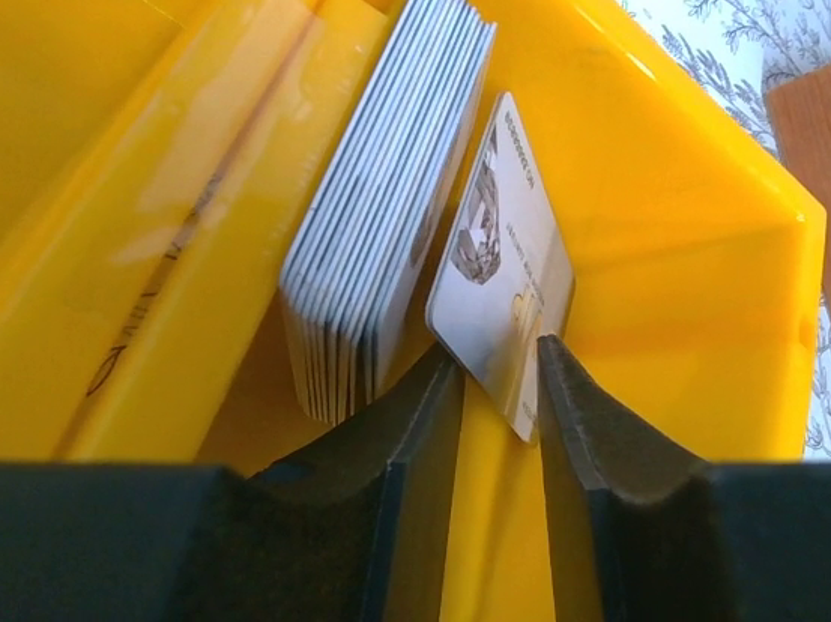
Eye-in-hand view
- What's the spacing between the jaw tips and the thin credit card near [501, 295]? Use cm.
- 1.4 cm
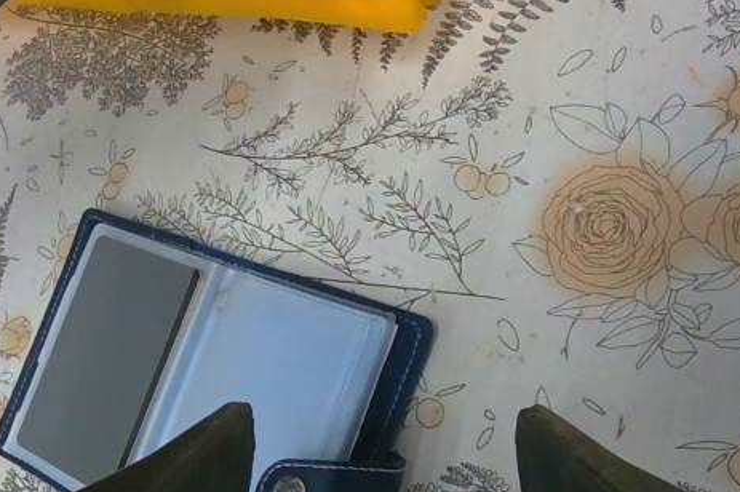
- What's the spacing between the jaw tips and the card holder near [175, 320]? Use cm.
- 12.3 cm
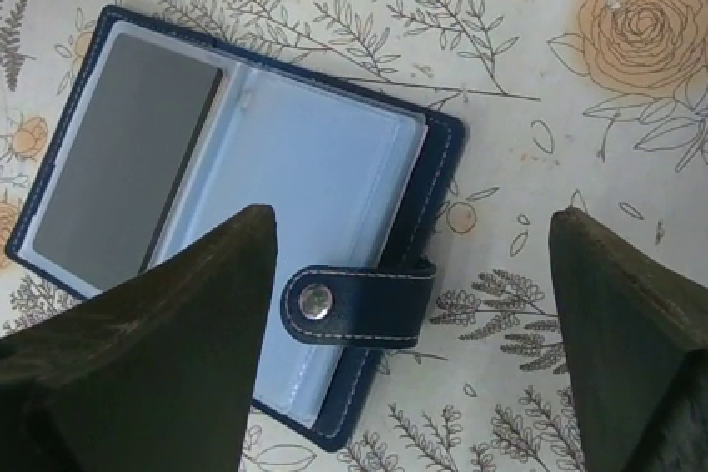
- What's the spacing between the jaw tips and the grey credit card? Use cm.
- 14.5 cm
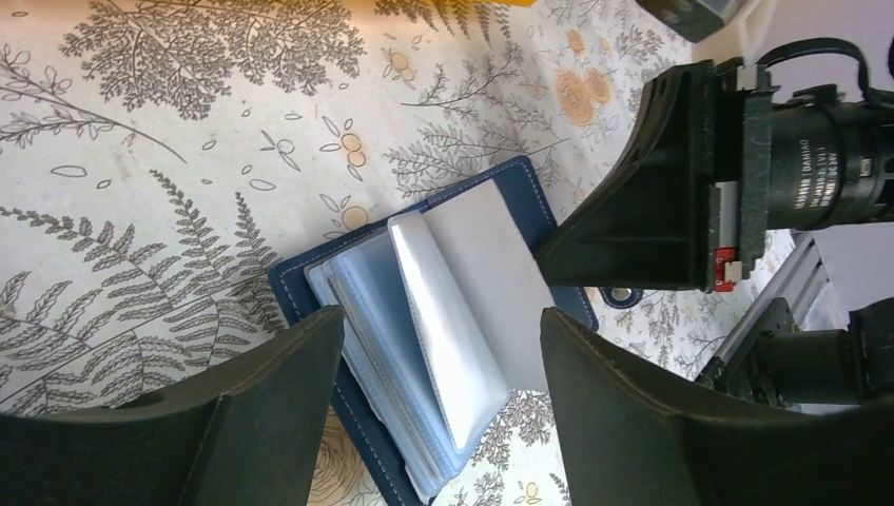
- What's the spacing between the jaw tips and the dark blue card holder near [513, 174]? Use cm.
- 10.3 cm
